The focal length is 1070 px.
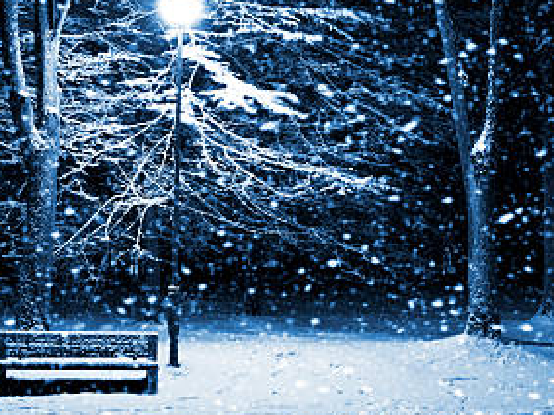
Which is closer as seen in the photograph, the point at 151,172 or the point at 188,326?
the point at 151,172

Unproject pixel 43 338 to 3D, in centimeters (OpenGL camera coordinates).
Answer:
(-278, -155, -1304)

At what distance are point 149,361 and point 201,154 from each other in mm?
7162

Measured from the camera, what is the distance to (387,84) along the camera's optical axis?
66.4 feet

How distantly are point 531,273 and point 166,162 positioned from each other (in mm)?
21481

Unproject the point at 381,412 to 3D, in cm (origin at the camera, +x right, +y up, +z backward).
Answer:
(111, -217, -1155)

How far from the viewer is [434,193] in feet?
108

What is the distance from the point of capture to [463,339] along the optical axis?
686 inches

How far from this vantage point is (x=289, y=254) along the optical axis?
29640 millimetres

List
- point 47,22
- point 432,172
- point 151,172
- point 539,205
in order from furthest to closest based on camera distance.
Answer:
point 539,205
point 432,172
point 151,172
point 47,22

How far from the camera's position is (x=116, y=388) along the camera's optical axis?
1297 cm

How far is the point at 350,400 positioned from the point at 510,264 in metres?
26.0

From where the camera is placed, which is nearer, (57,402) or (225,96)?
(57,402)

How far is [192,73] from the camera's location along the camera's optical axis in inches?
752

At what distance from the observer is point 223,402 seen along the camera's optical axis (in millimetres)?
12345

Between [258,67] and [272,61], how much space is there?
414mm

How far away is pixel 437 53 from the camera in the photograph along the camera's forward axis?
23604 mm

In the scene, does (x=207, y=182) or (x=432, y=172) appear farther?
(x=432, y=172)

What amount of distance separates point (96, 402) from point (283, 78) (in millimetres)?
9811

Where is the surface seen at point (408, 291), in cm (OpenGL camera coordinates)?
(437, -277, -3577)

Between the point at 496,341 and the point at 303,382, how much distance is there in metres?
4.38

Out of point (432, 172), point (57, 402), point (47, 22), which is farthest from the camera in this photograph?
point (432, 172)

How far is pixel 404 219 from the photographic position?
99.3 feet
